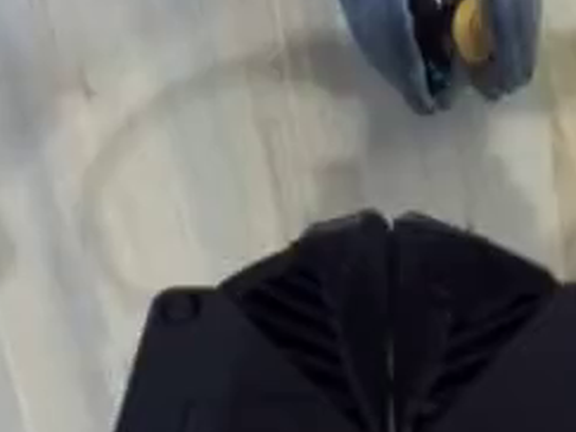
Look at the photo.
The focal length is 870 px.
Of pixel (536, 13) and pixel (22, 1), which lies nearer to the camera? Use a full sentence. In this photo, of pixel (536, 13) and pixel (22, 1), the one closer to the camera is pixel (536, 13).
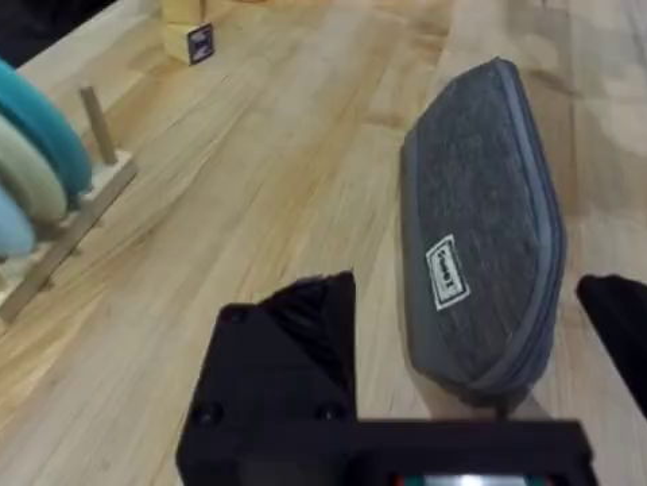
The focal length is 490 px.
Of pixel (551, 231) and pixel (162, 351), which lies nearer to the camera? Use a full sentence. In this photo, of pixel (551, 231) and pixel (162, 351), the one closer to the camera is pixel (551, 231).
